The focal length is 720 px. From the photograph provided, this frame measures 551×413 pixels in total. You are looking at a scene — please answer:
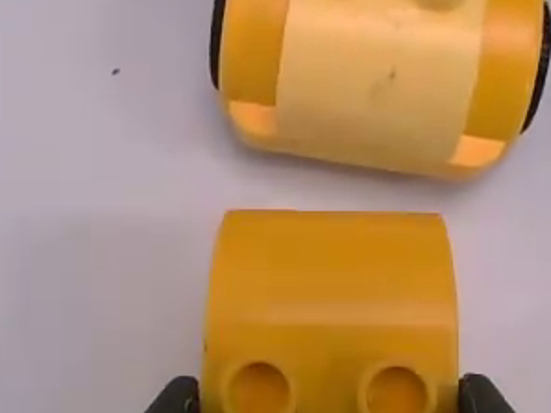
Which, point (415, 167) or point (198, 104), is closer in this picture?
point (415, 167)

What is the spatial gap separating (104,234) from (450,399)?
83 millimetres

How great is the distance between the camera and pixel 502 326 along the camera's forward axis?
0.456 ft

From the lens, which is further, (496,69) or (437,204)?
(437,204)

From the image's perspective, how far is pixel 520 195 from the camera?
145 millimetres

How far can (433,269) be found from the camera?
9.4 cm

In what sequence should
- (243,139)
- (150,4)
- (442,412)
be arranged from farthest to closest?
(150,4) > (243,139) > (442,412)

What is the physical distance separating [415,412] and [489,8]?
7.0 cm

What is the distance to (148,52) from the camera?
0.509 feet

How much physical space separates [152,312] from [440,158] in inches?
2.46

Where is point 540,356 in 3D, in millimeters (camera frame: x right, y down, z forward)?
(51, 29, 137)

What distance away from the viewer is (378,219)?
10.3 cm

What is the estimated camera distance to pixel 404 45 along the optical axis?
0.113m

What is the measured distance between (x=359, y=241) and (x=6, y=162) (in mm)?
86

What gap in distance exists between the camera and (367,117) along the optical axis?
0.121 meters

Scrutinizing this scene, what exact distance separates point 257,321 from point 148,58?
0.083 m

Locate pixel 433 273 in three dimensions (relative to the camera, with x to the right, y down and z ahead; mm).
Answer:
(20, 9, 93)

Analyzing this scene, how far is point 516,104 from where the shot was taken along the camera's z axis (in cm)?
12.3

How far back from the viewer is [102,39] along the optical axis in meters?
0.156

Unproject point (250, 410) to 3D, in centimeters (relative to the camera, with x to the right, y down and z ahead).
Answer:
(-0.3, 2.4, 8.7)

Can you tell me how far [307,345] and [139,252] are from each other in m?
0.065

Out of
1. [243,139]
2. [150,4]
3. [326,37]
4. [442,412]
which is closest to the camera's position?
[442,412]

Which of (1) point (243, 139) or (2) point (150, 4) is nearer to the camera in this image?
(1) point (243, 139)
